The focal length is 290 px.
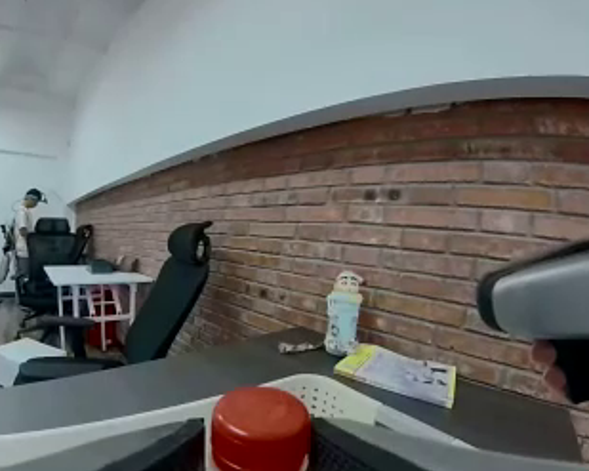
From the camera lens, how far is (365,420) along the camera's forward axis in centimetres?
23.9

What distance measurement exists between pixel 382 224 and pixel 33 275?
9.462ft

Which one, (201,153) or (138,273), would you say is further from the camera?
(138,273)

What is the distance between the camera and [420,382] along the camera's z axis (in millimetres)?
574

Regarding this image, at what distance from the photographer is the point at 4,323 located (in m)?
2.03

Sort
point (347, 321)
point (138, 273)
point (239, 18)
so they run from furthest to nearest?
point (138, 273) > point (239, 18) > point (347, 321)

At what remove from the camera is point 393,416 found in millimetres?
228

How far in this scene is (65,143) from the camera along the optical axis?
3.56 m

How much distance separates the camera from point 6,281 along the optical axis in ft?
9.18

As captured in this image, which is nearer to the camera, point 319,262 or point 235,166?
point 319,262

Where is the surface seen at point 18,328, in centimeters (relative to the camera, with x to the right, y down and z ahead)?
(-271.9, 84.3, 198.4)

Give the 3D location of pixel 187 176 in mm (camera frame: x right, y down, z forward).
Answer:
(-564, -330, 1488)

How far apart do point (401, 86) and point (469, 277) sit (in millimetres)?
485

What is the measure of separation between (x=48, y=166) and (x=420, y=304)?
16.001 feet

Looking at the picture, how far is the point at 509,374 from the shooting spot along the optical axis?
56.8 centimetres

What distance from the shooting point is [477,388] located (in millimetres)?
580

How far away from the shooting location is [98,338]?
2056 millimetres

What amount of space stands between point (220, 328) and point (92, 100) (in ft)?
10.55

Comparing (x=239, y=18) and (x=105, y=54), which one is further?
(x=105, y=54)

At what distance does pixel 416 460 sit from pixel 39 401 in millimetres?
555

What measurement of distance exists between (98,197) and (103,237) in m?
0.54

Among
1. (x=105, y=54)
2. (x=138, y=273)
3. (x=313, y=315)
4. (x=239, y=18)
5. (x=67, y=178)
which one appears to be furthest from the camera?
(x=67, y=178)

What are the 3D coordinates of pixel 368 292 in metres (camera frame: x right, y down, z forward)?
(0.218, 0.162, 0.826)
